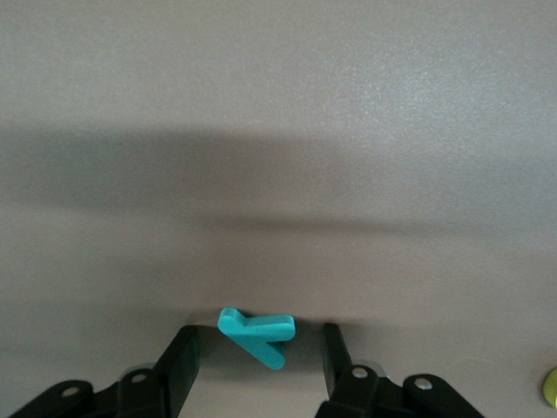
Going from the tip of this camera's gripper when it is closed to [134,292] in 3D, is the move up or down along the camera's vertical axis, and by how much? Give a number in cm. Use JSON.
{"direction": "up", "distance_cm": 2.8}

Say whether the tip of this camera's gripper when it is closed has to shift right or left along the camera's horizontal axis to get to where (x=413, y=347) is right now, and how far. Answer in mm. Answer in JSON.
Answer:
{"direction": "right", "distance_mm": 71}

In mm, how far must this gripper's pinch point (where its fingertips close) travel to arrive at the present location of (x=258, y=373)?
15

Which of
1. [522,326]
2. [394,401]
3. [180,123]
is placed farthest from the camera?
[522,326]

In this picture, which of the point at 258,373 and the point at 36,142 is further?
the point at 258,373

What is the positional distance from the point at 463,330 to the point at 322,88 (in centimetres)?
12.3

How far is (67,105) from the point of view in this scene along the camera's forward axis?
128 millimetres

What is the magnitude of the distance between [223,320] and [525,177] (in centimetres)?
13.8

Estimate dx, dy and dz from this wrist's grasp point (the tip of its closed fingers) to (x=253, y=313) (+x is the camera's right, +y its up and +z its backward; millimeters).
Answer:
(-2, 18, 15)

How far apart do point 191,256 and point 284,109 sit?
0.234ft

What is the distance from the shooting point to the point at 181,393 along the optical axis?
0.133 metres

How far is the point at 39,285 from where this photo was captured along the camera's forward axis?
145mm

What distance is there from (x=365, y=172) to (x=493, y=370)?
114 mm

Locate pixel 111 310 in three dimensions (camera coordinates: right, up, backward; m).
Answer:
(-0.075, -0.043, -0.148)

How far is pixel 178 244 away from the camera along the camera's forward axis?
141 millimetres

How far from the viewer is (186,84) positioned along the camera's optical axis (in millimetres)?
127

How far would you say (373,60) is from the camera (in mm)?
126

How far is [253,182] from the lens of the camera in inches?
5.35

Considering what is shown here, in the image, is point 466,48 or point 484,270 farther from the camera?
point 484,270

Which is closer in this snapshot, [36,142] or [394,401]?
[394,401]

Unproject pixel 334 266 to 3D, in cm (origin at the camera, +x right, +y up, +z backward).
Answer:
(2.3, -2.3, -14.4)

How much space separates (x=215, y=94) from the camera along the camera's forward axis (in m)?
0.128

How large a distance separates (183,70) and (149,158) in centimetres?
3.6

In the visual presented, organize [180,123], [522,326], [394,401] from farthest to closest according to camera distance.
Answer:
[522,326]
[180,123]
[394,401]

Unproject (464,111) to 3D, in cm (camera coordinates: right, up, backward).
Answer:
(7.1, 3.9, -13.0)

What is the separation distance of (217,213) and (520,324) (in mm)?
144

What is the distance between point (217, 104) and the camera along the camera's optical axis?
5.07 inches
